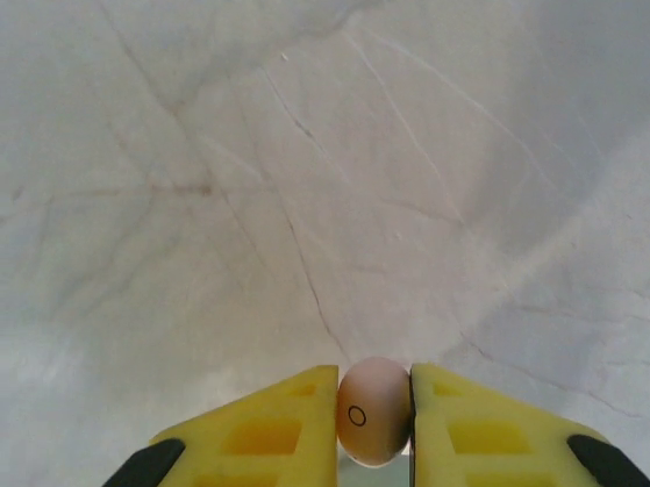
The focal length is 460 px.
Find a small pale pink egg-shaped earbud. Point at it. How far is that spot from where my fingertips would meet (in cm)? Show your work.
Where the fingertips would meet: at (373, 390), depth: about 9.3 cm
Small pale pink egg-shaped earbud: at (372, 408), depth: about 7.7 cm
Forward = object depth - fingertip depth = 7.7 - 9.3 = -1.6 cm
Right of the fingertips: about 0.0 cm
Down from the fingertips: about -0.3 cm
Total distance = sqrt(forward^2 + right^2 + down^2) = sqrt((-1.6)^2 + 0.0^2 + (-0.3)^2) = 1.6 cm
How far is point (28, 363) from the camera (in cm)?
8.6
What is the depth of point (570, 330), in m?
0.14
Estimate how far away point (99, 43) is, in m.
0.08
